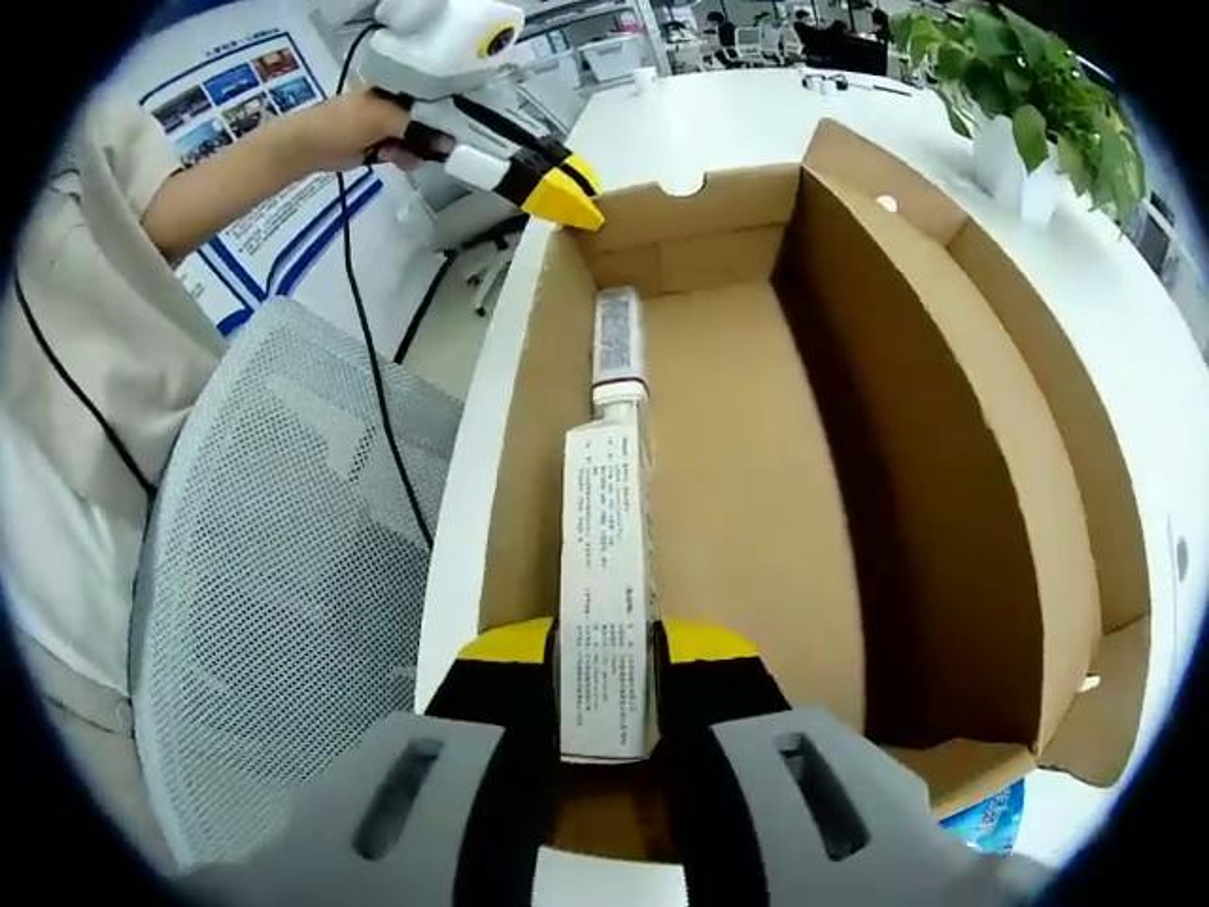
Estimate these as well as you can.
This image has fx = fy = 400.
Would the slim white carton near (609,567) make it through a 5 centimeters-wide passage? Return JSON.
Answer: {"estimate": true}
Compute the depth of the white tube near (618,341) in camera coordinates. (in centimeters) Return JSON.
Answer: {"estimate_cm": 21.5}
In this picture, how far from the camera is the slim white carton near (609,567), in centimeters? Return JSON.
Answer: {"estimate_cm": 11.7}
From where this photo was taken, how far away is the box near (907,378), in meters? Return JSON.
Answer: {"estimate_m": 0.122}
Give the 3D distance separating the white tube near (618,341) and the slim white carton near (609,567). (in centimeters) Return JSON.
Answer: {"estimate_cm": 13.7}
